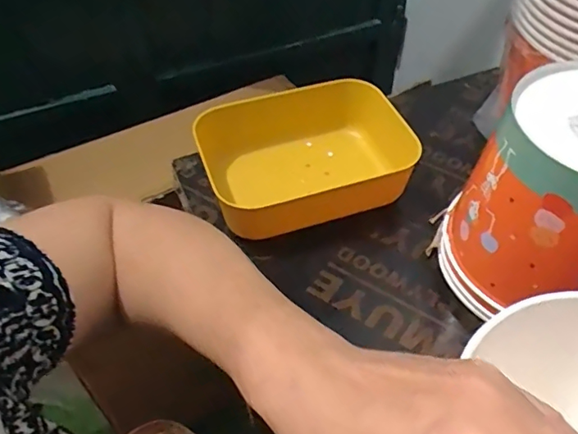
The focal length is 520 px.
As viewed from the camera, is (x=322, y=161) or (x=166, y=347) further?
(x=166, y=347)

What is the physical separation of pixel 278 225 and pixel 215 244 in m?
0.162

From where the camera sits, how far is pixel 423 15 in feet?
4.903

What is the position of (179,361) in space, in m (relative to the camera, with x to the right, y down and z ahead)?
(-0.171, 0.226, 0.821)

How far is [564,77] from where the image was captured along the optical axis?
377mm

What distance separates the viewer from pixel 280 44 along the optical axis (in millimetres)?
1340

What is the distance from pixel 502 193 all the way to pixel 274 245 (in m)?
0.199

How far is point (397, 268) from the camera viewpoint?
1.487ft

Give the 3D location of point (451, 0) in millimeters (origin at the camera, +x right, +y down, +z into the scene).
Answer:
(466, -622, 1502)

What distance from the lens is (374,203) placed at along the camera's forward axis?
1.594 ft

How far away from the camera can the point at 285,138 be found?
0.577m

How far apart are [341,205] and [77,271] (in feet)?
0.771

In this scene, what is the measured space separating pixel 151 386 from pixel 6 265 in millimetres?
629

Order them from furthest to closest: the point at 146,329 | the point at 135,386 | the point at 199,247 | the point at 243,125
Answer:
1. the point at 135,386
2. the point at 146,329
3. the point at 243,125
4. the point at 199,247

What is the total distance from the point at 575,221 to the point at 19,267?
32.2 cm

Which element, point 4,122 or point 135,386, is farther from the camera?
point 4,122

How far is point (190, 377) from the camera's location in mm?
855

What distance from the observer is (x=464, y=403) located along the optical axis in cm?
17.6

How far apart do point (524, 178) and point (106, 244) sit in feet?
0.883

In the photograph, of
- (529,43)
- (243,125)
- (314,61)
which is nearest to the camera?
(529,43)

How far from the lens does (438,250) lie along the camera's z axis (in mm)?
454

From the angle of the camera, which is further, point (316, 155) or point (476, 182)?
point (316, 155)

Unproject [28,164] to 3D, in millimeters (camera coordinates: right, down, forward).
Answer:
(-553, -111, 1112)
